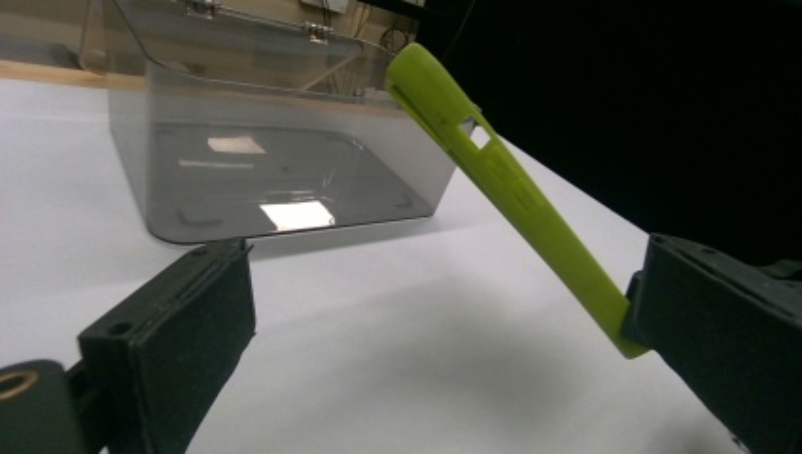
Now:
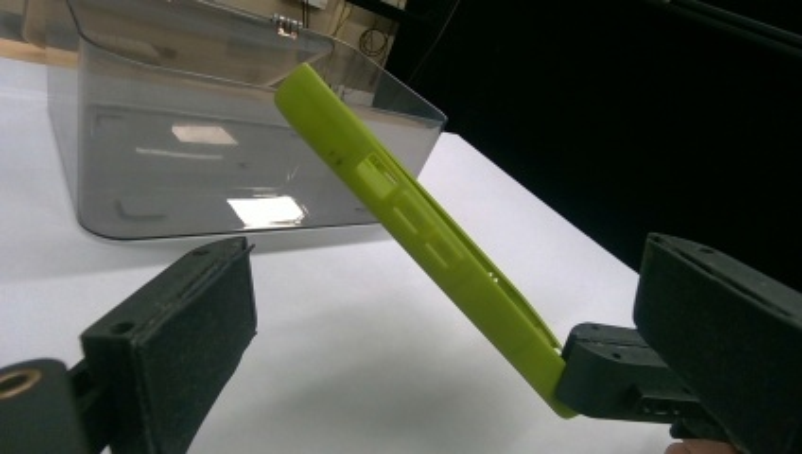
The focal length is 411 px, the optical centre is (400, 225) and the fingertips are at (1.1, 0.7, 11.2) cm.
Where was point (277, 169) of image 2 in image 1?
[315, 172]
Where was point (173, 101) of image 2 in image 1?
[223, 113]
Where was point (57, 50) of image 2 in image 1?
[117, 74]
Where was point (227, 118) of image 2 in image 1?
[271, 125]
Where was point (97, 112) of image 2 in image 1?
[155, 129]
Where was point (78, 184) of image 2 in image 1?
[146, 195]
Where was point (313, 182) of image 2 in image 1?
[349, 183]
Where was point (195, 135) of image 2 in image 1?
[243, 144]
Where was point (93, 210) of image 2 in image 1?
[160, 219]
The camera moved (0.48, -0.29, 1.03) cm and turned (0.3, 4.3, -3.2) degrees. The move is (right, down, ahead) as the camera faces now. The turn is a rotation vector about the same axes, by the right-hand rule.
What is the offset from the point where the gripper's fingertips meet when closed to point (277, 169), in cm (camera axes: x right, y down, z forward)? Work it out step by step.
Same point in image 1: (315, 172)
Lens distortion: small
Corrected for the turn = (315, 172) rotated by (-0.3, -4.3, 3.2) degrees = (285, 168)
Disparity in x = 285 - 277 = 8 px, too small to triangulate
Depth by eye ~ 24.2 cm
Right of the camera = (x - centre x) * depth / focal length = (277 - 400) * 24.2 / 411 = -7.2 cm
Down from the camera = (y - centre y) * depth / focal length = (169 - 225) * 24.2 / 411 = -3.3 cm
Offset = (right, down, depth) - fingertips = (-7.2, -3.3, 24.2) - (1.1, 0.7, 11.2) = (-8.3, -4.0, 13.0) cm
Would the fingertips close on that exact spot? no
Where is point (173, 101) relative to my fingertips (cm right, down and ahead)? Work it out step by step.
Same point in image 1: (223, 113)
Lens distortion: small, but the parallax is too slight for a reliable depth
Depth by eye ~ 18.3 cm
Right of the camera = (x - centre x) * depth / focal length = (173 - 400) * 18.3 / 411 = -10.1 cm
Down from the camera = (y - centre y) * depth / focal length = (101 - 225) * 18.3 / 411 = -5.5 cm
Offset = (right, down, depth) - fingertips = (-10.1, -5.5, 18.3) - (1.1, 0.7, 11.2) = (-11.2, -6.2, 7.1) cm
Would the fingertips close on that exact spot? no
